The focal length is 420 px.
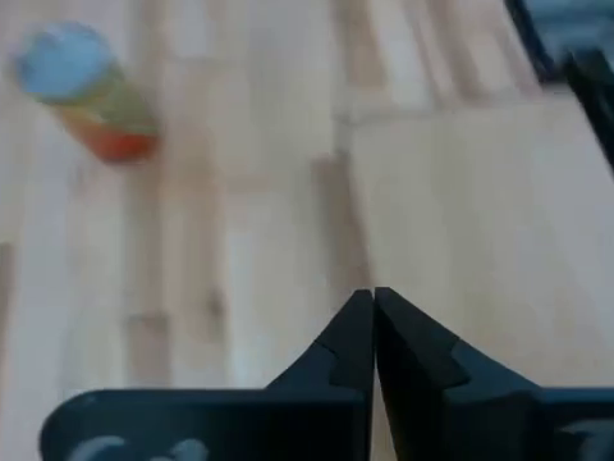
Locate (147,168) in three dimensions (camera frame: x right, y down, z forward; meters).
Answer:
(-0.145, -0.057, 0.389)

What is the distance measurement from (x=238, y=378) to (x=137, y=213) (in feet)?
0.558

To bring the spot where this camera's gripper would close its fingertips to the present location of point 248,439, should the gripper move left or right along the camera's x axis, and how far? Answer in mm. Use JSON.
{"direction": "left", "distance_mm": 22}

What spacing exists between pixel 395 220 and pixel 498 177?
0.088m

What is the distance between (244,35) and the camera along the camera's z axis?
1.451 ft

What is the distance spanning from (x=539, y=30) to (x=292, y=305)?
38.2 centimetres

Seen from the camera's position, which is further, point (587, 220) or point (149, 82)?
point (149, 82)

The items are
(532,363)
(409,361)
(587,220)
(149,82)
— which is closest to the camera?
(409,361)

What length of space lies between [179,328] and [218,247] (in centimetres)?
7.2

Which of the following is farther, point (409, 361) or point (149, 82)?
point (149, 82)

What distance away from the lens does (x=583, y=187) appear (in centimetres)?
29.8

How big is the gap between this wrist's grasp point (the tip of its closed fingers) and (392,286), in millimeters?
182

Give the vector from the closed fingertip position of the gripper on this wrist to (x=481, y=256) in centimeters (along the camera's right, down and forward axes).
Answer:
(10.7, -0.2, 17.7)

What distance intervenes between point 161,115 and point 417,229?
271mm

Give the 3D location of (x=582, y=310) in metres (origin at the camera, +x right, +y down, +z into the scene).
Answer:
(0.185, 0.054, 0.264)

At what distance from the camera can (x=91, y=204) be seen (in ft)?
1.246

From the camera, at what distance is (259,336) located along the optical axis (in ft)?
1.066

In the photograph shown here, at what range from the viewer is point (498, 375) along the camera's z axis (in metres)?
0.060

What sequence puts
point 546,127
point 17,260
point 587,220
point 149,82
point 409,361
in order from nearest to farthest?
1. point 409,361
2. point 587,220
3. point 546,127
4. point 17,260
5. point 149,82

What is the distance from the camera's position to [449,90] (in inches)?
15.72

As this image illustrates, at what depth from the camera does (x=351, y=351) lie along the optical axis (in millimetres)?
70

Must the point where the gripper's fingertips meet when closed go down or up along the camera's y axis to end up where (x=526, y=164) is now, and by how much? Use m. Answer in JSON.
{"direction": "up", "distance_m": 0.071}

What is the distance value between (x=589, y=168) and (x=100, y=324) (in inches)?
15.83

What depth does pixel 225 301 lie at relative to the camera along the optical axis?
0.338 metres

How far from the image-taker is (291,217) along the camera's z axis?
1.185 ft

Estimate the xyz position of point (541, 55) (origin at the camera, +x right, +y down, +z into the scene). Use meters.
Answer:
(0.240, -0.179, 0.407)

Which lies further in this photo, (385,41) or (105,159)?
(385,41)
